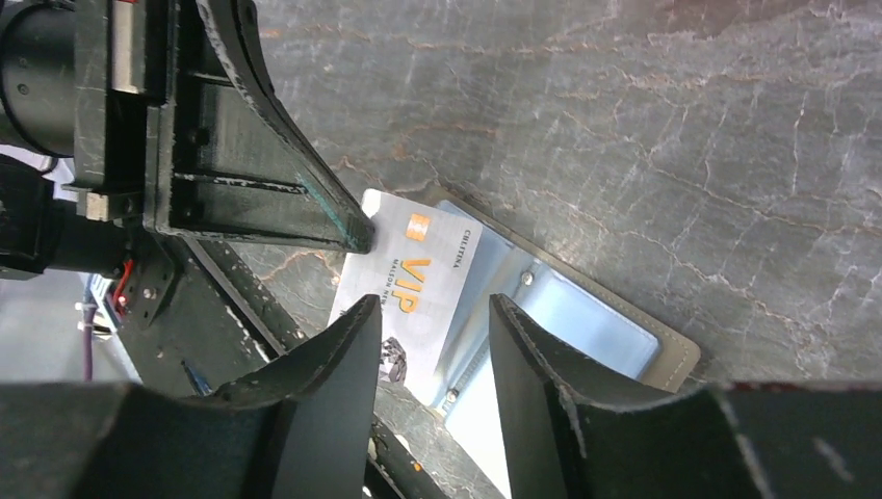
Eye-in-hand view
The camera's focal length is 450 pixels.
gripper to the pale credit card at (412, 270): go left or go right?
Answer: left
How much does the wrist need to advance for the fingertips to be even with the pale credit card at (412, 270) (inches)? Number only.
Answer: 1.5
